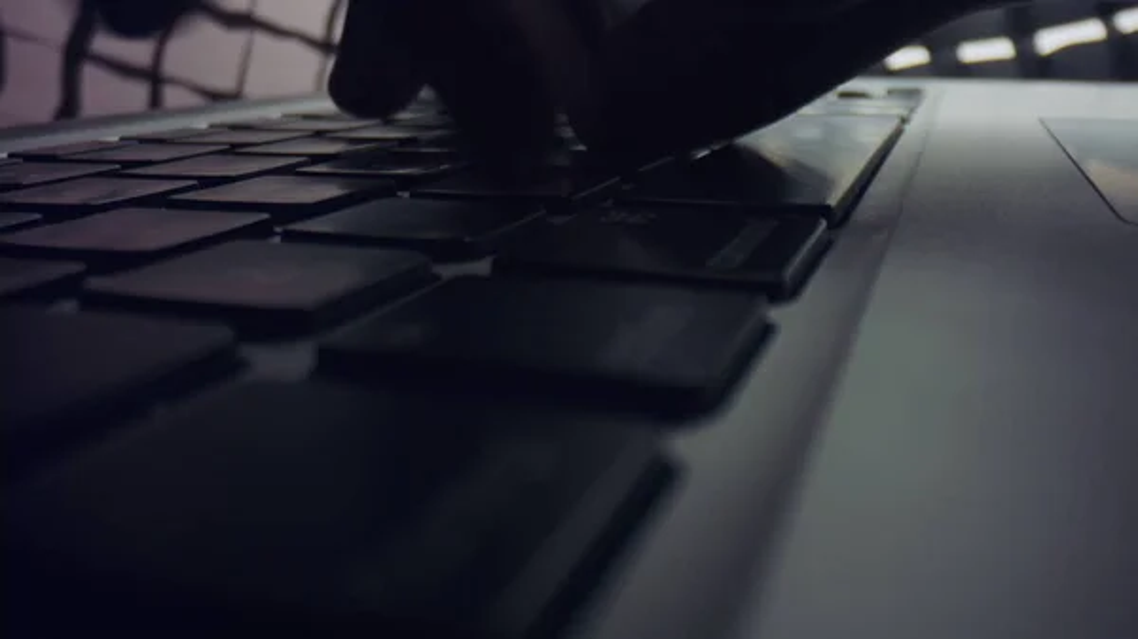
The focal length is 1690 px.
camera to the black key seen at (564, 342) distance pls
(a) 9.7 cm (b) 6.2 cm
b
Give an estimate of the overall length of the black key seen at (564, 342).
1.6 cm
